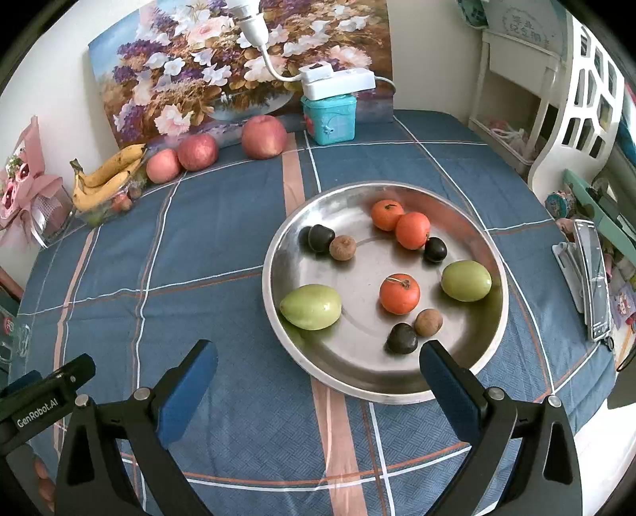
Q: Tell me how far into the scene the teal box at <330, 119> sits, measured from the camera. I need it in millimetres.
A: 331 mm
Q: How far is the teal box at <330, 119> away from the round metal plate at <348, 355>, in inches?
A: 13.4 in
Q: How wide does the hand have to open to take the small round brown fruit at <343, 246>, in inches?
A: 1.0 in
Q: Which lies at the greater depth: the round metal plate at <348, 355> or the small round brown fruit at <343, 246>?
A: the small round brown fruit
